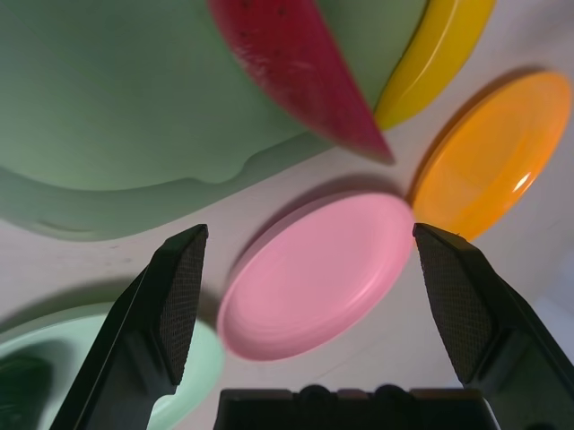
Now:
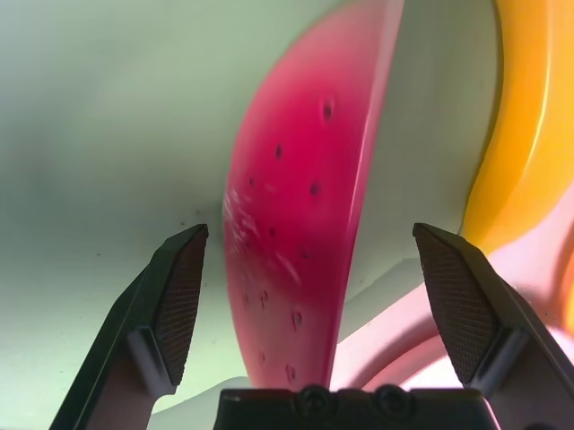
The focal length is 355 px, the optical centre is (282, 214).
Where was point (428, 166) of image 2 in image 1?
[376, 43]
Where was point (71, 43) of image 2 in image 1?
out of view
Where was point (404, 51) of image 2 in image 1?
out of view
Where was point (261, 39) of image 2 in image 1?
out of view
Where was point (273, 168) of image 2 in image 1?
out of view
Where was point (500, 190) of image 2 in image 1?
[415, 77]
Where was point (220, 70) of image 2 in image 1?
out of view
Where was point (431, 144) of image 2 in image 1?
[383, 26]
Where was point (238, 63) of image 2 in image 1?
out of view
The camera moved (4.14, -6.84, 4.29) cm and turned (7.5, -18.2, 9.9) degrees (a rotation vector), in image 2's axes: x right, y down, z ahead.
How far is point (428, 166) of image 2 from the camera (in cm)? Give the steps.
Same point in image 1: (376, 43)
Lens distortion: small
Corrected for the turn = (376, 43) rotated by (-7.5, 18.2, -9.9) degrees = (470, 55)
Disparity in y = 55 - 166 = -111 px
Pixels from centre = 55 - 214 = -159 px
Depth = (focal length × move down - pixels from centre × move ahead) / disparity = (355 × (-6.84) - (-159) × 4.29) / (-111) = (-2428.2 - (-682.11)) / (-111) = -1746.09 / (-111) = 15.7 cm
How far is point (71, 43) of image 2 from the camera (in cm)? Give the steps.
Same point in image 1: out of view, so can't triangulate
Estimated depth ≈ 10.4 cm
